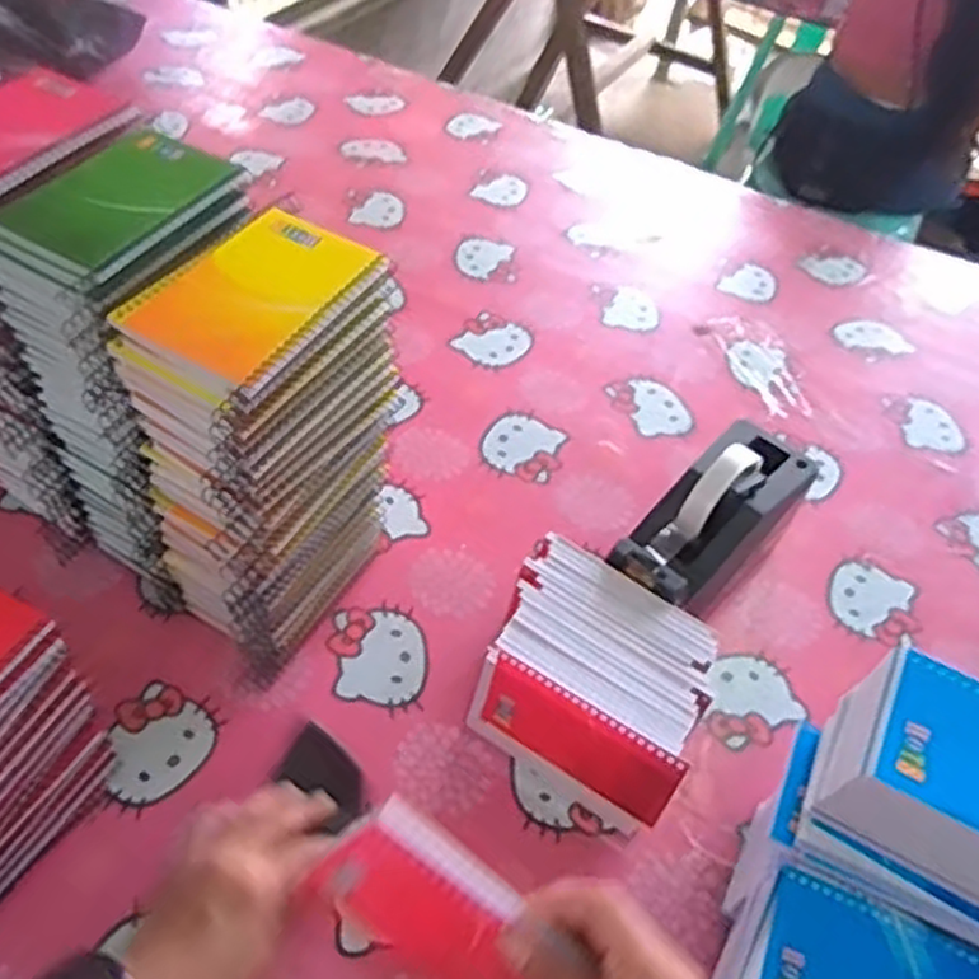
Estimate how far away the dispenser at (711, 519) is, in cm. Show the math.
Opposite edges: (794, 448), (654, 594)
Physical size ≈ 15.6 cm
Size in the image = √((794 - 654)² + (594 - 448)²) = 202 px
Focal length ≈ 910 px
Distance from the camera = focal length · physical size / size in the image = 910 · 15.6 / 202 = 70.3 cm
